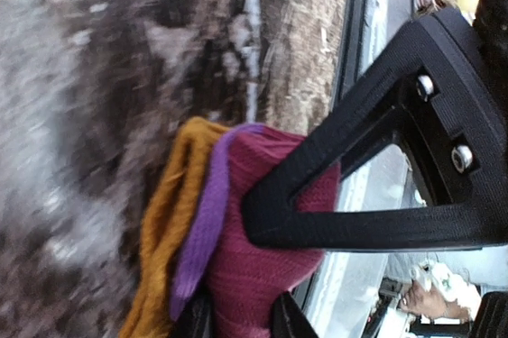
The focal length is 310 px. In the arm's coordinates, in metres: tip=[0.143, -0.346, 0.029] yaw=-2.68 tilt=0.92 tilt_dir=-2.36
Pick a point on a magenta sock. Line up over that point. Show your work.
Magenta sock: at (263, 268)
Going straight down, the gripper lands at: (195, 278)
Gap right in the image: about 0.000 m
Gap up in the image: about 0.017 m
Image right, in the arm's axes = (cos(yaw), sin(yaw)) = (cos(-2.68), sin(-2.68)) = (-0.895, -0.445)
Image up, in the arm's axes = (-sin(yaw), cos(yaw)) = (0.445, -0.895)
Move = gap right * image right + gap up * image up = 0.000 * (-0.895, -0.445) + 0.017 * (0.445, -0.895) = (0.008, -0.015) m
Goal = tip + move = (0.143, -0.346) + (0.008, -0.015) = (0.151, -0.361) m
Distance to move = sqrt(0.008^2 + (-0.015)^2) = 0.017 m
Lined up to begin with (within 0.02 m)? 0.017 < 0.02, so yes
